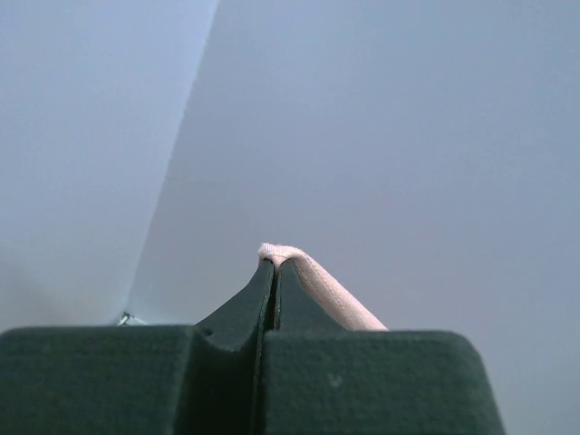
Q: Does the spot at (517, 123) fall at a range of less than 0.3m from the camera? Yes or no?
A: No
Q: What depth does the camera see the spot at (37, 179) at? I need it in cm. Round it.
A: Approximately 37cm
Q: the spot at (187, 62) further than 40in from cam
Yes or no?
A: No
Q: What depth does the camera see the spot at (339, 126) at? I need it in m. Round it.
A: Approximately 0.55m
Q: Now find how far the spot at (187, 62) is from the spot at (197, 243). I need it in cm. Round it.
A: Approximately 33cm
